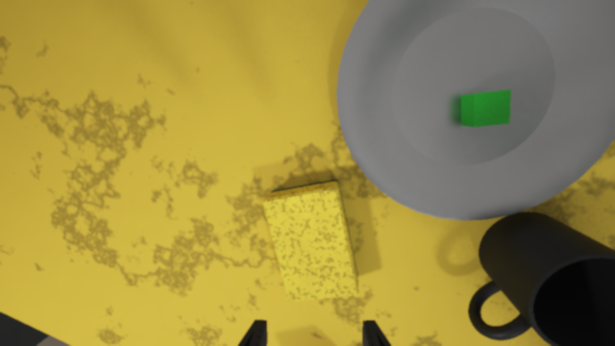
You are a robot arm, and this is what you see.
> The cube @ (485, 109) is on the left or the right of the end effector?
Right!
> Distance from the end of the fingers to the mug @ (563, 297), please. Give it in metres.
The fingertips are 0.238 m from the mug @ (563, 297).
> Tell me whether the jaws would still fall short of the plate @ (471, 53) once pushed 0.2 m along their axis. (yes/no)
no
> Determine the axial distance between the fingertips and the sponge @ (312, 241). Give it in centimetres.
Approximately 11.2 cm.
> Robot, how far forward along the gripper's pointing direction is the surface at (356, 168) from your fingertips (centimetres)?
13.5 cm along the approach axis.
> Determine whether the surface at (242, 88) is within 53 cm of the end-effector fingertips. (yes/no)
yes
